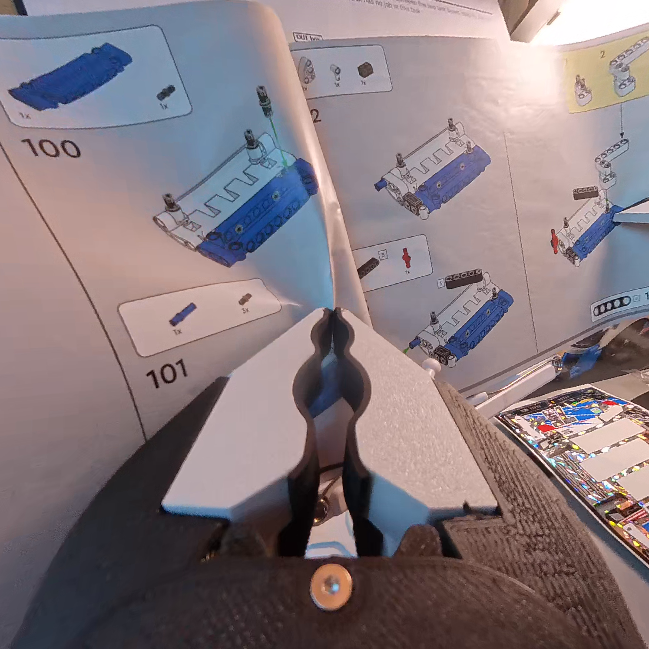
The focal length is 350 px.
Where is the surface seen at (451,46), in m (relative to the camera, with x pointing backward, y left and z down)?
(-0.202, -0.070, -0.151)

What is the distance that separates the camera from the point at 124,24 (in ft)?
0.41

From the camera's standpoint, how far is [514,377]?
8.35 inches

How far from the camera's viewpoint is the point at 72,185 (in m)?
0.11

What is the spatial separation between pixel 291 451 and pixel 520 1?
5052 mm

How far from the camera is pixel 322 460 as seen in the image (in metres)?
0.15

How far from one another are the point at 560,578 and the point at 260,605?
0.151 feet

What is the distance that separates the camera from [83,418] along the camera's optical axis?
0.10m

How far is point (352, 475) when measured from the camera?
2.86 inches

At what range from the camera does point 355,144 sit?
6.86 inches

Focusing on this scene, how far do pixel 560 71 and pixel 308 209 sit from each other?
0.22 meters

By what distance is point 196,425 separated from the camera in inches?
3.18

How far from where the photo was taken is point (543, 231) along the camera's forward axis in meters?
0.22

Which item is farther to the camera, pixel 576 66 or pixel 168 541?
pixel 576 66

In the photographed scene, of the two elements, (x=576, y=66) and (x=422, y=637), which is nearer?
(x=422, y=637)

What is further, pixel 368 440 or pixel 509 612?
pixel 368 440

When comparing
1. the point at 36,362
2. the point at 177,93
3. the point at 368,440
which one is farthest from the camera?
the point at 177,93

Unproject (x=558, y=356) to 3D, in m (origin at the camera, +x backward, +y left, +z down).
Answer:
(-0.228, -0.157, 0.023)

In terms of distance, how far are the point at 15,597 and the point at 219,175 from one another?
141 mm

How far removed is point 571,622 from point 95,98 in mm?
174

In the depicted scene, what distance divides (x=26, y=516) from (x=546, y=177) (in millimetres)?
296

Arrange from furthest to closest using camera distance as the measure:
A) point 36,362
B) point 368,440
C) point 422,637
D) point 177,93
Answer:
point 177,93
point 36,362
point 368,440
point 422,637

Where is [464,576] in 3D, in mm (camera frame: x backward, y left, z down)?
(-48, -21, 37)
